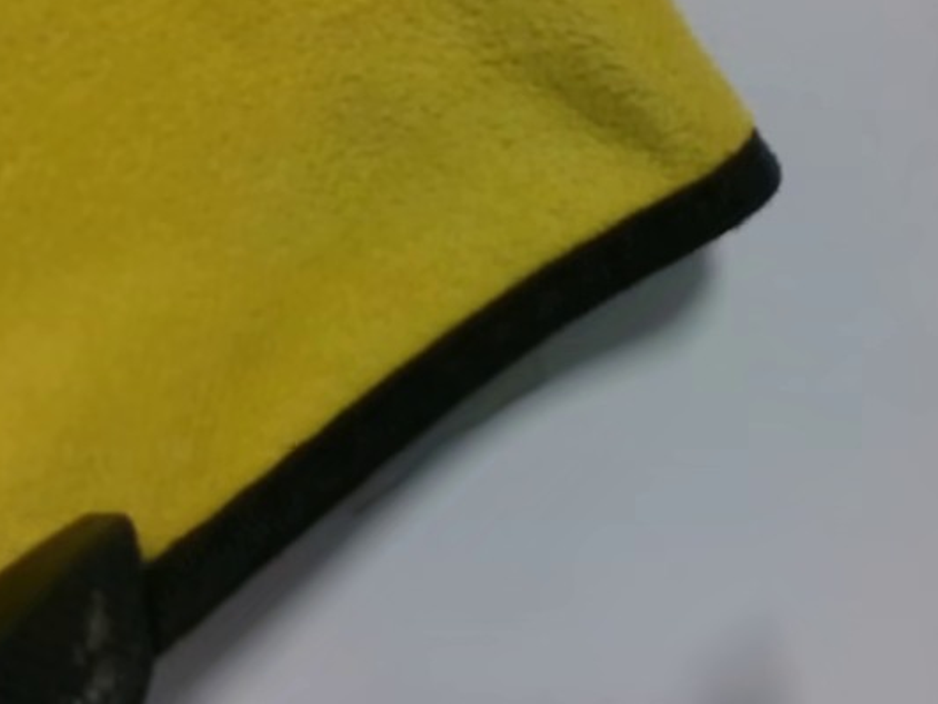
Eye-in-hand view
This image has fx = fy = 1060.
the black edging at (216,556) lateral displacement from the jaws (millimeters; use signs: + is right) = -44
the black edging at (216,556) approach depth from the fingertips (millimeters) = 20
